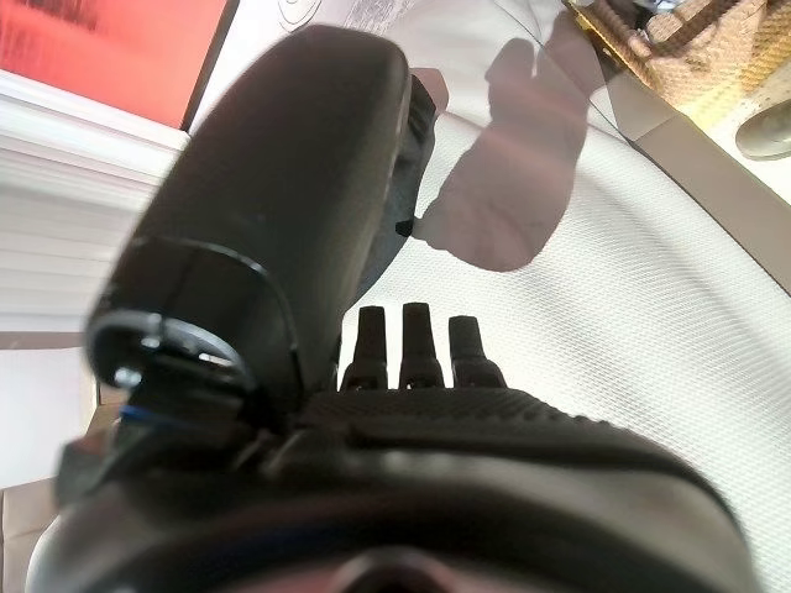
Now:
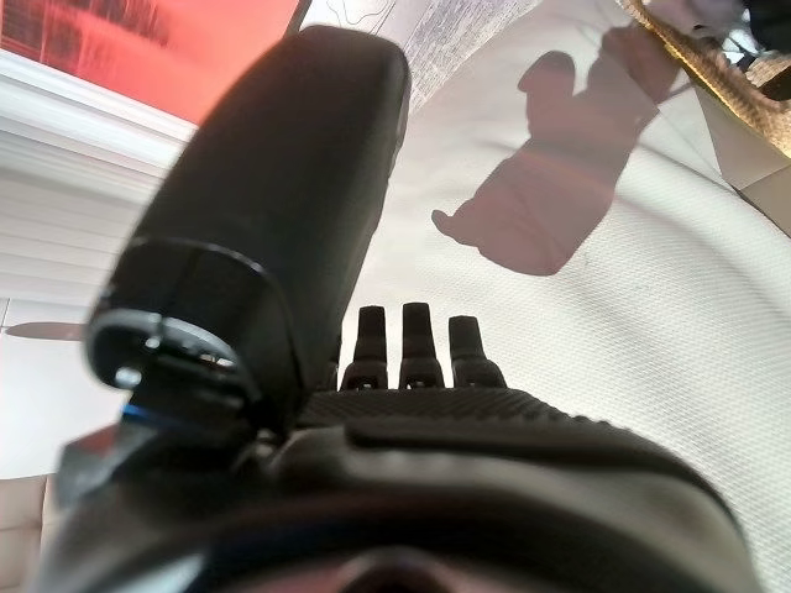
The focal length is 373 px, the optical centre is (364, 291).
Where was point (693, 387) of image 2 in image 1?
[585, 308]
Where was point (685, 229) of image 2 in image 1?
[580, 175]
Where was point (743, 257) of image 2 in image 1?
[630, 196]
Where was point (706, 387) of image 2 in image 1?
[595, 307]
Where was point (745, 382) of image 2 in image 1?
[628, 299]
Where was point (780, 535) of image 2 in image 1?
[660, 423]
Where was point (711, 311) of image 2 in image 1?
[600, 243]
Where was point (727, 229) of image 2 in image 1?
[617, 173]
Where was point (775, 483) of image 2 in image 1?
[655, 381]
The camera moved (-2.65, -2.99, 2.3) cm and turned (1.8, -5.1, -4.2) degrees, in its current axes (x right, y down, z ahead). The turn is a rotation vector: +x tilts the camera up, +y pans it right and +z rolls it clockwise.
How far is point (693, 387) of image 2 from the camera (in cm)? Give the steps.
Same point in image 1: (585, 308)
Lens distortion: small
With the camera's turn undone = (585, 308) rotated by (-1.8, 5.1, 4.2) degrees = (631, 340)
Disparity in x = 631 − 693 = -62 px
Pixels from centre = 631 − 364 = 267 px
Depth = (focal length × move right − pixels from centre × move ahead) / disparity = (373 × (-2.65) − 267 × 2.3) / (-62) = (-988.45 − 614.1) / (-62) = -1602.55 / (-62) = 25.8 cm
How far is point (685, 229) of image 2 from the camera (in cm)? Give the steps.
Same point in image 1: (580, 175)
Lens distortion: small
With the camera's turn undone = (580, 175) rotated by (-1.8, 5.1, 4.2) degrees = (633, 199)
Disparity in x = 633 − 685 = -52 px
Pixels from centre = 633 − 364 = 269 px
Depth = (focal length × move right − pixels from centre × move ahead) / disparity = (373 × (-2.65) − 269 × 2.3) / (-52) = (-988.45 − 618.7) / (-52) = -1607.15 / (-52) = 30.9 cm
